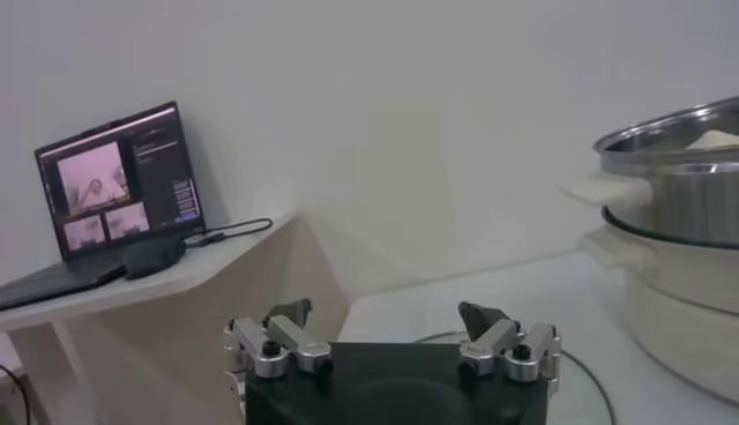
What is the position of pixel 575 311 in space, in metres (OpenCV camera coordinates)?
(0.268, 0.127, 0.496)

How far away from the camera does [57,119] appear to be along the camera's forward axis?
2.688 feet

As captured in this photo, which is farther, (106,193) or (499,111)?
(106,193)

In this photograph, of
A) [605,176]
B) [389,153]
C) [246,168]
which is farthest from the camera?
[246,168]

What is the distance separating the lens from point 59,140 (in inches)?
32.69

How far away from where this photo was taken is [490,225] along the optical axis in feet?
2.232

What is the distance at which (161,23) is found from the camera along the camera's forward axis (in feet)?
2.392

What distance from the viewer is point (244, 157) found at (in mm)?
748

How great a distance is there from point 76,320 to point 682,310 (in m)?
1.155

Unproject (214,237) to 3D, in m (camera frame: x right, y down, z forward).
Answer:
(-0.247, 0.036, 0.595)

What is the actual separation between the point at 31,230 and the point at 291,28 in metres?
0.787

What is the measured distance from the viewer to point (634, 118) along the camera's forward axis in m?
0.604

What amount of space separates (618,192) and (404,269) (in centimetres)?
45.0

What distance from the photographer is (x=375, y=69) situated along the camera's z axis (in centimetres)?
66.6

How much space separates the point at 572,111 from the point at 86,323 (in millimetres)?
1142

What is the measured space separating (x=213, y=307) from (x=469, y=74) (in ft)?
2.297

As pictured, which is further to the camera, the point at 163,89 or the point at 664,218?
the point at 163,89

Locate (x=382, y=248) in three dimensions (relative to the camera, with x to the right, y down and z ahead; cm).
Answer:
(2.2, 6.6, 72.8)

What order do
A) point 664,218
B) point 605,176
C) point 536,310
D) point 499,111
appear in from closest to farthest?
point 664,218 < point 605,176 < point 536,310 < point 499,111

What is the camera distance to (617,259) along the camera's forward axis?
0.345 m

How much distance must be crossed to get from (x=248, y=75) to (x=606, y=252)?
0.650 meters

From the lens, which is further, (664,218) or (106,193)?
(106,193)

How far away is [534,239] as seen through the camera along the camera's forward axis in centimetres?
67.0
